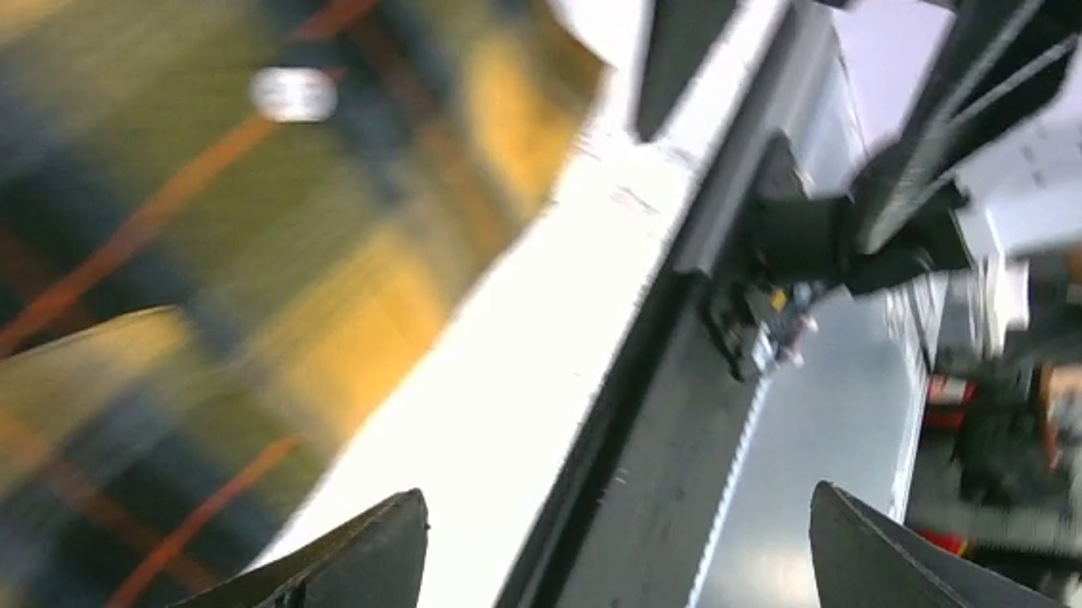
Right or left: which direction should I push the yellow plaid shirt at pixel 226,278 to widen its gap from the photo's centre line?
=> left
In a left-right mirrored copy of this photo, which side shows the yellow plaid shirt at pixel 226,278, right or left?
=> right
